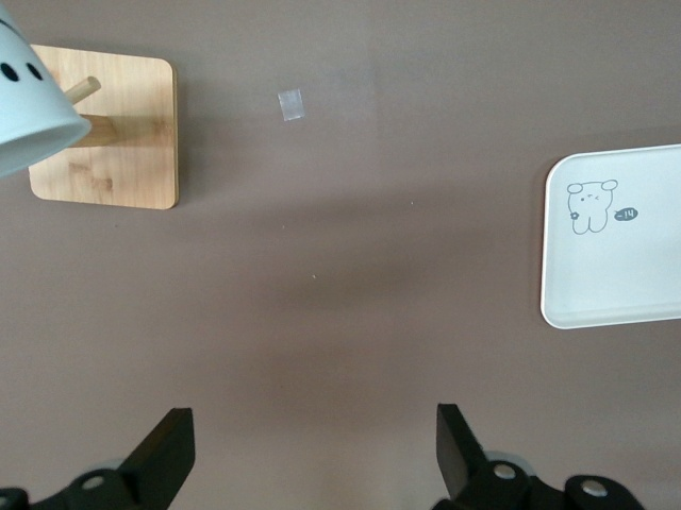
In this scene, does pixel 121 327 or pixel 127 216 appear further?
pixel 121 327

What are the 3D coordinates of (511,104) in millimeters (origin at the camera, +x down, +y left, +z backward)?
(-173, -186, -455)

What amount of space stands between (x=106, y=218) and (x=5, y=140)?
31.3 cm

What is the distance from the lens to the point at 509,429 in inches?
22.75

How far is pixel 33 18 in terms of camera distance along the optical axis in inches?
16.60

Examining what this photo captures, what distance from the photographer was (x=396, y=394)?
55.8cm

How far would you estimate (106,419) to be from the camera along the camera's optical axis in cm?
56.0

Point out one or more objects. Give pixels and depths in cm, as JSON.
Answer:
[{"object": "tray", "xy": [618, 244], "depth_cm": 50.2}]

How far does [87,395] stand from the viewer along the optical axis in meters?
0.549

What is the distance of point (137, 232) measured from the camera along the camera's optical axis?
488 millimetres

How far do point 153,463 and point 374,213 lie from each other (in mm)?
397

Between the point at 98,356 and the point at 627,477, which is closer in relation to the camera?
the point at 98,356

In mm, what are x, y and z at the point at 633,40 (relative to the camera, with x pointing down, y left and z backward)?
(-235, -310, -438)

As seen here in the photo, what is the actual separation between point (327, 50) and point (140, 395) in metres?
0.494

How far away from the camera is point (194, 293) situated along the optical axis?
0.511m

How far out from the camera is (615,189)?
0.482 meters

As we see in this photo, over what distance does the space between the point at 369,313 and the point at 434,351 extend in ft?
0.334
